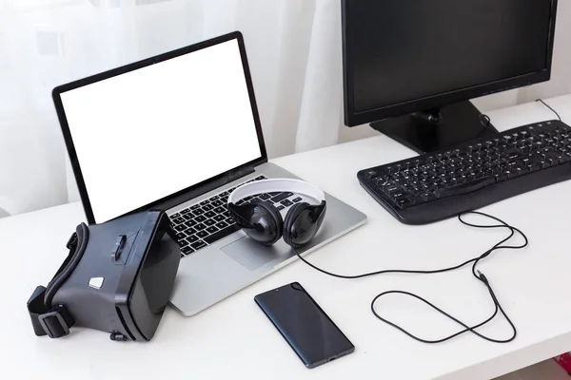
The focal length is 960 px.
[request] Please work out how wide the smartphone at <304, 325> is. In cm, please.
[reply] 6.4
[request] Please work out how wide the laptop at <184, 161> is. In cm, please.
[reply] 39.8
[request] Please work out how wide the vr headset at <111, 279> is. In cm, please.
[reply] 17.6
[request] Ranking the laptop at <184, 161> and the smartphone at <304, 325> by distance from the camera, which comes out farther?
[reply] laptop
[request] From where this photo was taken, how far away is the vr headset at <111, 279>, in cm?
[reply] 125.1
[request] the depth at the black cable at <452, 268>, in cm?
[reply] 138.8
